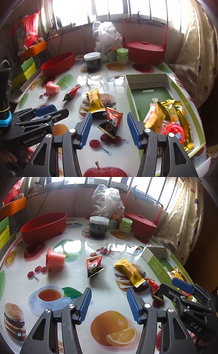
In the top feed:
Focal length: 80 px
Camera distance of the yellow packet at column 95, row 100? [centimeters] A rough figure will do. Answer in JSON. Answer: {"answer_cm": 20}
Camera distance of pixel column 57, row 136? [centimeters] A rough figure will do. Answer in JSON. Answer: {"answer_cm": 7}
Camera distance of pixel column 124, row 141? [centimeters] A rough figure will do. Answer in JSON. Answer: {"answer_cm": 14}
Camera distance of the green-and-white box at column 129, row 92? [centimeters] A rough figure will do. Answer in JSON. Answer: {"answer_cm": 19}
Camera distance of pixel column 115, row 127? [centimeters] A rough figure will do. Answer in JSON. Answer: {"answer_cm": 15}
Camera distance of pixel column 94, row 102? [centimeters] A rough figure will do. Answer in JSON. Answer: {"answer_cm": 19}
